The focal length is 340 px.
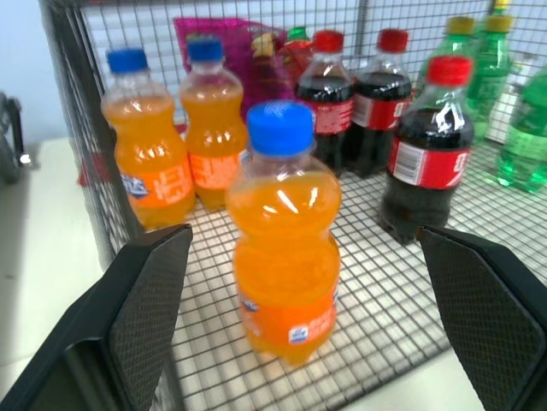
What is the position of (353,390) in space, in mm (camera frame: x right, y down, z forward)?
(50, 115, 211)

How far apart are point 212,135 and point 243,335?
0.564ft

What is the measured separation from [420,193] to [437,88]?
81 millimetres

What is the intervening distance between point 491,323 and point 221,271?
24.4 cm

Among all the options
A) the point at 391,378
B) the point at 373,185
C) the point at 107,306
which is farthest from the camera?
the point at 373,185

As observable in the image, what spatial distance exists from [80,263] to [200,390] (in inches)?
6.79

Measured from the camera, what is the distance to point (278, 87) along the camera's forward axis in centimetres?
42.3

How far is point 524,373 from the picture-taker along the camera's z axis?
0.060 meters

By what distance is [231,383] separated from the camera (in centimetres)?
21.7

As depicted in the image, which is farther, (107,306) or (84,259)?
(84,259)

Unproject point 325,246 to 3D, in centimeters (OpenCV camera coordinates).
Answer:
(2.7, 2.1, 17.9)

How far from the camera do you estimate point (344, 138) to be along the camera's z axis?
356mm

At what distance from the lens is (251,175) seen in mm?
159

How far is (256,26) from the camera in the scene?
0.411 meters

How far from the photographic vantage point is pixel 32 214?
36.8 cm

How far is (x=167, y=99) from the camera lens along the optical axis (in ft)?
0.964

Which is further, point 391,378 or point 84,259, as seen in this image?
point 84,259

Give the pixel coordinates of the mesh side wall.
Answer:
(85, 128)
